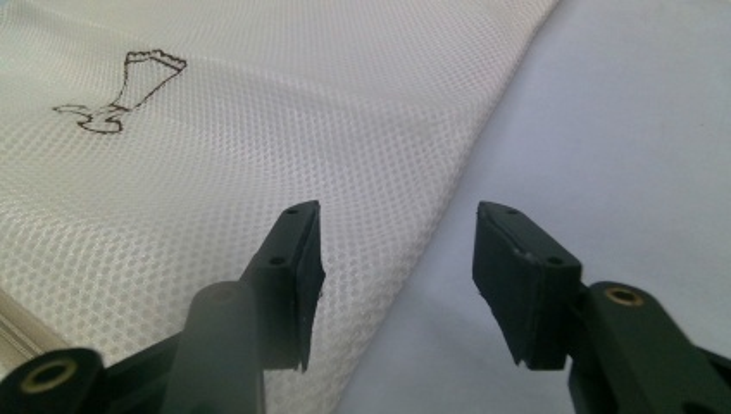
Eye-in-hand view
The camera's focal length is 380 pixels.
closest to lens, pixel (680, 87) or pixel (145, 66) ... pixel (680, 87)
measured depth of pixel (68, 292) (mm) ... 117
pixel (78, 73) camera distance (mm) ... 258
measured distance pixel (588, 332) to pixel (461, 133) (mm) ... 143
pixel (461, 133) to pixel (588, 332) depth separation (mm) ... 129
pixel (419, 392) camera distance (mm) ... 129
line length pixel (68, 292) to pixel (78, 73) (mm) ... 213
